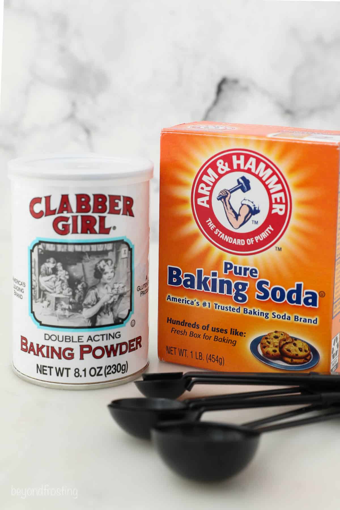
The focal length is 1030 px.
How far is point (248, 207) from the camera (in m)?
0.493
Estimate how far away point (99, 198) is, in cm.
47.1
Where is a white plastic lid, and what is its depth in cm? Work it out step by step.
Position in the image: (81, 168)
Endpoints: (8, 167), (153, 169)
Size in the image = √((153 − 8)² + (169 − 167)²) = 145 px
Actual size ≈ 6.9 cm
Depth = focal length × actual size / size in the image = 1030 × 6.9 / 145 = 49.0 cm
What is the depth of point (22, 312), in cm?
48.7
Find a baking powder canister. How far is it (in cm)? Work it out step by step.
Position in the image: (80, 269)
Endpoints: (78, 387), (80, 156)
Size in the image = √((80 − 78)² + (387 − 156)²) = 231 px
Actual size ≈ 10.7 cm
Depth = focal length × actual size / size in the image = 1030 × 10.7 / 231 = 47.7 cm
